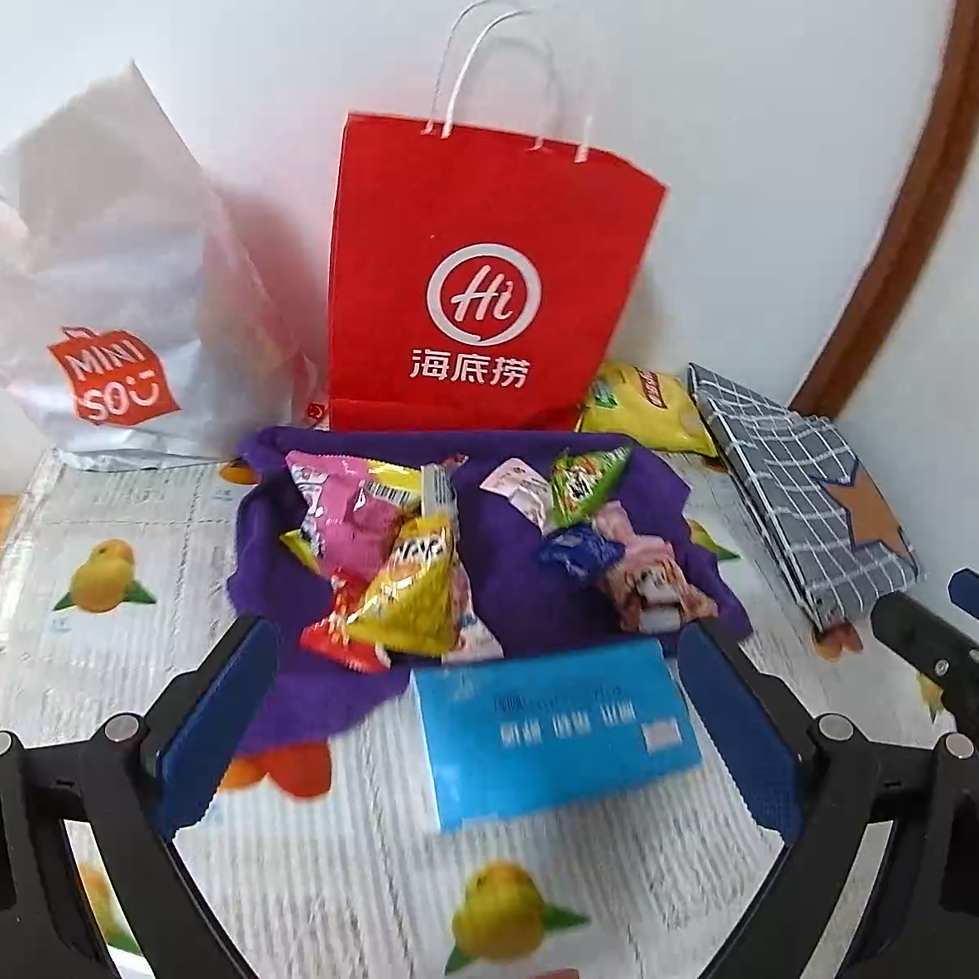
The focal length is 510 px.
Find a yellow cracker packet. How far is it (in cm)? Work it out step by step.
Position in the image: (406, 614)
Edges: (397, 650), (420, 517)
Size in pixels = √((420 - 397)² + (650 - 517)²) = 135 px
Real size ≈ 8.1 cm
Depth = focal length × real size / size in pixels = 510 × 8.1 / 135 = 30.6 cm
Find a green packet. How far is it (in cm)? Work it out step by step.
Position in the image: (585, 480)
Edges: (589, 452), (595, 510)
Size in pixels = √((595 - 589)² + (510 - 452)²) = 58 px
Real size ≈ 4.7 cm
Depth = focal length × real size / size in pixels = 510 × 4.7 / 58 = 41.3 cm
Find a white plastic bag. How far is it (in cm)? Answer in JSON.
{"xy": [126, 316], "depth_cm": 25.2}
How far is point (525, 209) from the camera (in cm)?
31.0
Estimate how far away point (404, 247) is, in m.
0.32
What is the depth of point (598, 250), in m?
0.34
